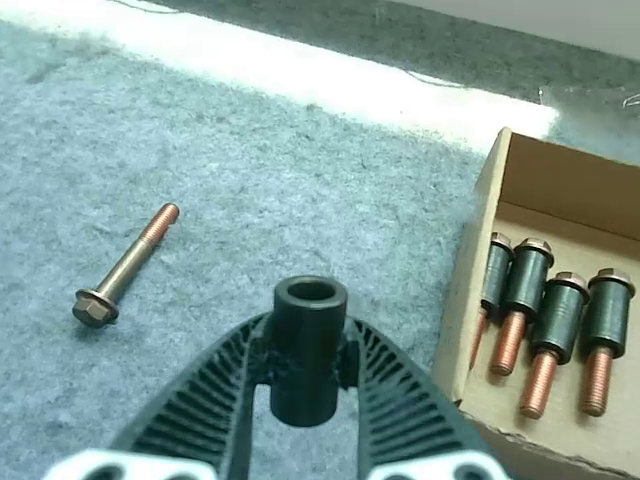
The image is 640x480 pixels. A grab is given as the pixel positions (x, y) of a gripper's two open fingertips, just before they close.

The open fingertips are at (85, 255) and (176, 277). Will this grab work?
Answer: Yes

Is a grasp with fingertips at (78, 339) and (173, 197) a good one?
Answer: Yes

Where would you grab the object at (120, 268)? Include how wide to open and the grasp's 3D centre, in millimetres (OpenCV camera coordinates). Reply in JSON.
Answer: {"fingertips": [[104, 254], [167, 268]], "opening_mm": 33, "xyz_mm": [-98, 10, 227]}

